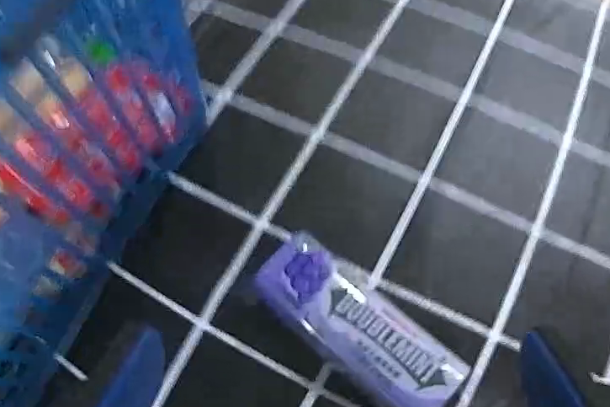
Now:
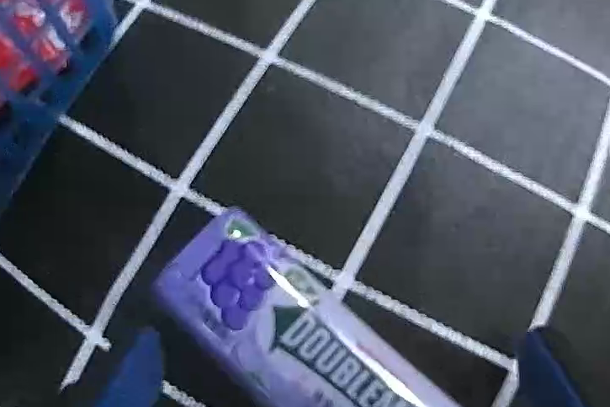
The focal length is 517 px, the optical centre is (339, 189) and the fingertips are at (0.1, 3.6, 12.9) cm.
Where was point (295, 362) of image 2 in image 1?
[344, 322]
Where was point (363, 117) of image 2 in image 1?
[384, 171]
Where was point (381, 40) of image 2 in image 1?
[394, 117]
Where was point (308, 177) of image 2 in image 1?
[347, 214]
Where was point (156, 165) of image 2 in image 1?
[243, 207]
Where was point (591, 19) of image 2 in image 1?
[547, 92]
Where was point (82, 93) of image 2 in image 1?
[185, 159]
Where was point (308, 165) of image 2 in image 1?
[347, 205]
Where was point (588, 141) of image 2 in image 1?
[543, 179]
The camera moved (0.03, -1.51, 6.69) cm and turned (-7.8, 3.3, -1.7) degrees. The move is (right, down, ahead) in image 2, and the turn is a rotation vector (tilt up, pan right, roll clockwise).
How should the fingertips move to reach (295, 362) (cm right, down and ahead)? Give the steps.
Same point in image 1: (344, 322)
Lens distortion: small
With the camera's turn undone = (344, 322) rotated by (7.8, -3.3, 1.7) degrees = (312, 249)
Shift in y = 249 − 362 = -113 px
Pixels from centre = 249 − 189 = 60 px
Depth = (focal length × move down − pixels from centre × move ahead) ÷ shift = (517 × (-1.51) − 60 × 6.69) ÷ (-113) = (-780.67 − 401.4) ÷ (-113) = -1182.07 ÷ (-113) = 10.5 cm
Right of the camera = (x − centre x) × depth ÷ focal length = (295 − 339) × 10.5 ÷ 517 = -0.9 cm
Down from the camera = (y − centre y) × depth ÷ focal length = (362 − 189) × 10.5 ÷ 517 = 3.5 cm
From the fingertips = (right, down, depth) − fingertips = (-0.9, 3.5, 10.5) − (0.1, 3.6, 12.9) = (-1.0, -0.1, -2.4) cm
If I closed now, would that point be between the fingertips? yes
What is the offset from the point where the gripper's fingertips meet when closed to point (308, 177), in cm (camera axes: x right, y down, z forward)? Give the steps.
Same point in image 1: (347, 214)
Lens distortion: small
With the camera's turn undone = (347, 214) rotated by (7.8, -3.3, 1.7) degrees = (317, 143)
Shift in y = 143 − 177 = -34 px
Pixels from centre = 143 − 189 = -46 px
Depth = (focal length × move down − pixels from centre × move ahead) ÷ shift = (517 × (-1.51) − (-46) × 6.69) ÷ (-34) = (-780.67 − (-307.74)) ÷ (-34) = -472.93 ÷ (-34) = 13.9 cm
Right of the camera = (x − centre x) × depth ÷ focal length = (308 − 339) × 13.9 ÷ 517 = -0.8 cm
Down from the camera = (y − centre y) × depth ÷ focal length = (177 − 189) × 13.9 ÷ 517 = -0.3 cm
From the fingertips = (right, down, depth) − fingertips = (-0.8, -0.3, 13.9) − (0.1, 3.6, 12.9) = (-0.9, -3.9, 1.0) cm
If I closed now, would that point be between the fingertips? no
